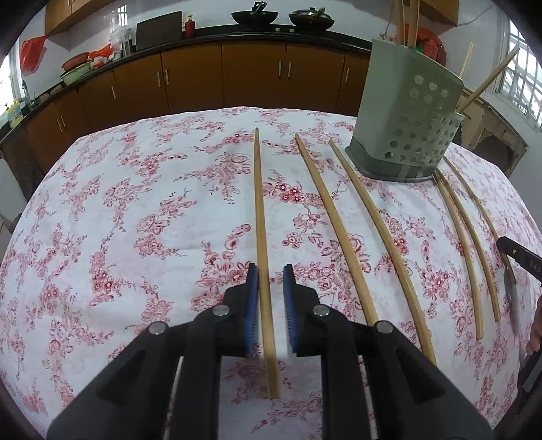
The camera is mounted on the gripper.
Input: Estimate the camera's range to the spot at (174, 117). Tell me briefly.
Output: The depth of the spot at (174, 117) is 27.9 centimetres.
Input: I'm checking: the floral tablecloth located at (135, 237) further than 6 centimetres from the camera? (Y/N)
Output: Y
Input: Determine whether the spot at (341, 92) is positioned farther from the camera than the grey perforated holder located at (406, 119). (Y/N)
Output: Y
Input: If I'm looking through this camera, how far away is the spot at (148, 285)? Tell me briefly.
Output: Seen from the camera, the spot at (148, 285) lies at a depth of 11.8 centimetres.
